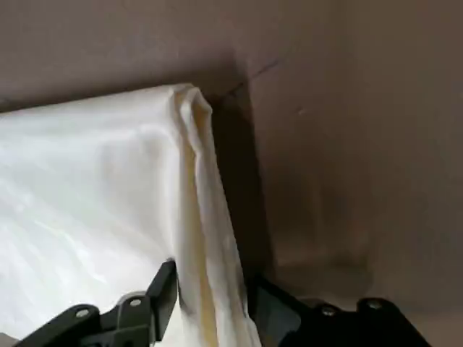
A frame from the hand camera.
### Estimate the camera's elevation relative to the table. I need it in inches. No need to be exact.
4 in.

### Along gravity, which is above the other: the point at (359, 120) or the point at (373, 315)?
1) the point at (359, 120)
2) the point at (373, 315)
2)

